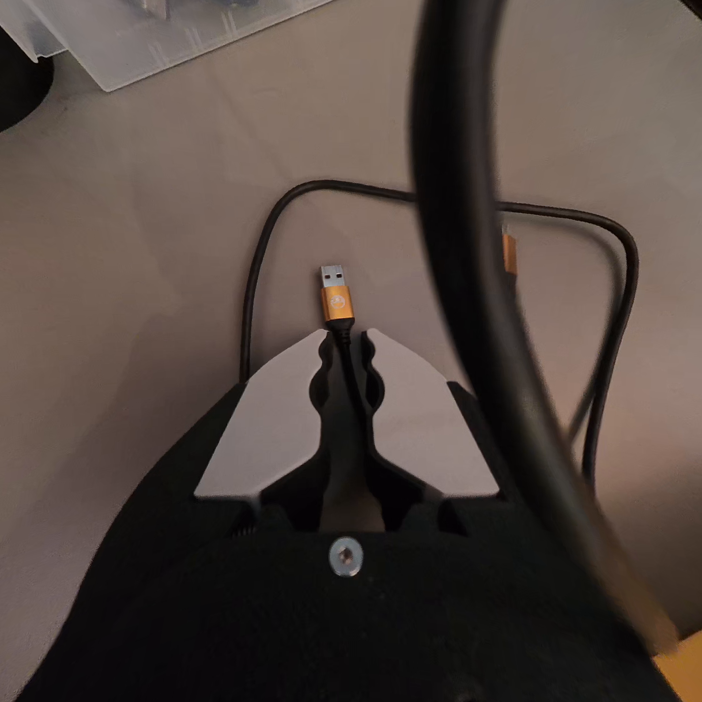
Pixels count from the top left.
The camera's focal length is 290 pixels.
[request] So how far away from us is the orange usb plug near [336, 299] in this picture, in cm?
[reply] 14.4 centimeters
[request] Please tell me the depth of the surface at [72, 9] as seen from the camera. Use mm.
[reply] 144 millimeters
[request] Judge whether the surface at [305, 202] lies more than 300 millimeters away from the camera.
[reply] nope
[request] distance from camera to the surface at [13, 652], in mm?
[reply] 119 millimeters
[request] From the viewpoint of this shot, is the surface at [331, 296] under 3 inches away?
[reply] nope
